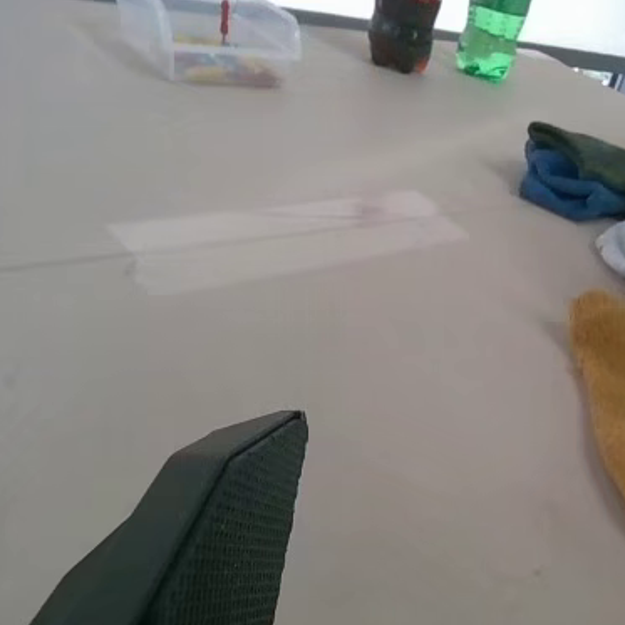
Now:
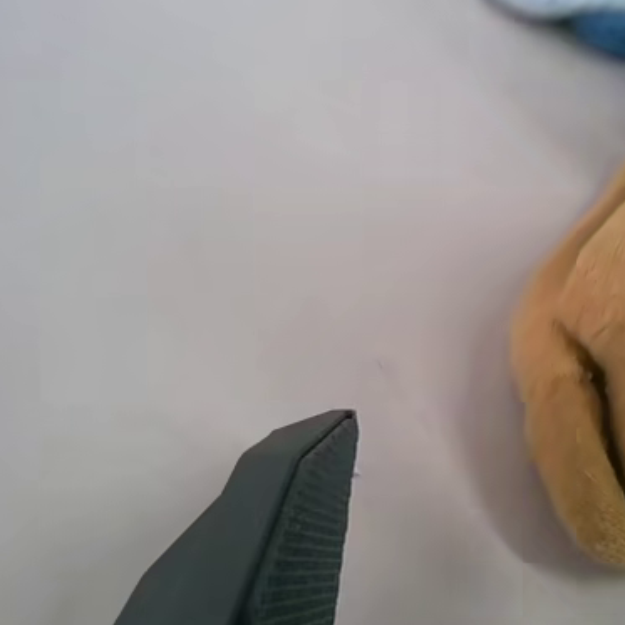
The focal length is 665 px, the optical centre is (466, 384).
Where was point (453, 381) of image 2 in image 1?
[588, 513]
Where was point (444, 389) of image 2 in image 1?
[582, 518]
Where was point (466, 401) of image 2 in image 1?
[597, 526]
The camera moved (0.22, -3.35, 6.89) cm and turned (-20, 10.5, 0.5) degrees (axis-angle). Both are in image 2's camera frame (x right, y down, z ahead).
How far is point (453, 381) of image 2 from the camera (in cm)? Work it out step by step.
In image 1: (588, 513)
Lens distortion: small
Corrected for the turn = (588, 513) rotated by (20, -10.5, -0.5) degrees = (463, 277)
Shift in y = 277 - 381 = -104 px
Pixels from centre = 277 - 384 = -107 px
Depth = (focal length * move down - pixels from centre * move ahead) / shift = (665 * (-3.35) - (-107) * 6.89) / (-104) = (-2227.75 - (-737.23)) / (-104) = -1490.52 / (-104) = 14.3 cm
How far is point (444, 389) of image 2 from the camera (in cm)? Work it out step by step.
In image 1: (582, 518)
Lens distortion: small
Corrected for the turn = (582, 518) rotated by (20, -10.5, -0.5) degrees = (457, 282)
Shift in y = 282 - 389 = -107 px
Pixels from centre = 282 - 384 = -102 px
Depth = (focal length * move down - pixels from centre * move ahead) / shift = (665 * (-3.35) - (-102) * 6.89) / (-107) = (-2227.75 - (-702.78)) / (-107) = -1524.97 / (-107) = 14.3 cm
